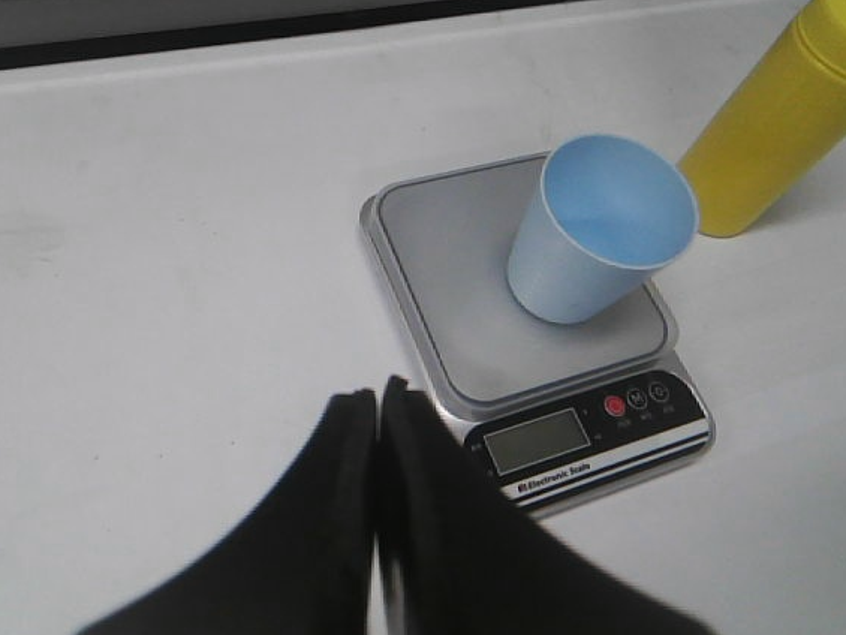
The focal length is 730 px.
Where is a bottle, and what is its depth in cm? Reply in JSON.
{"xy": [789, 110], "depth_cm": 39.6}
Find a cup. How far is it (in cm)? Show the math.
Pixel: (610, 217)
Edge pixels: (557, 323), (645, 147)
Apparent span = √((645 - 557)² + (323 - 147)²) = 197 px
Real span ≈ 9.8 cm
Distance = focal length · real span / apparent span = 730 · 9.8 / 197 = 36.3 cm
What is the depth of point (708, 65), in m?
0.580
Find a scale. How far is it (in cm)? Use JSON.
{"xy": [571, 412], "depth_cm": 39.1}
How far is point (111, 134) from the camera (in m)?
0.459
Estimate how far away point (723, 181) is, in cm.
45.3
